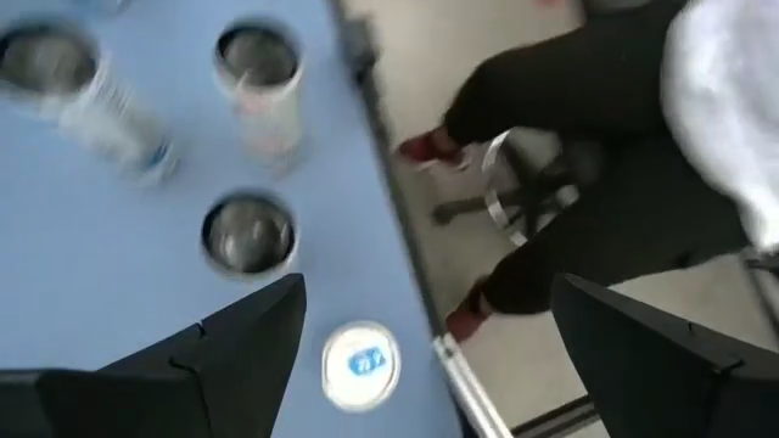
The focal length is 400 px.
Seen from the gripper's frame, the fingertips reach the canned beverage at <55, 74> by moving 21 cm to the left, 6 cm up and 15 cm forward.
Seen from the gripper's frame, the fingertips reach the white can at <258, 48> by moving 10 cm to the left, 8 cm up and 20 cm forward.
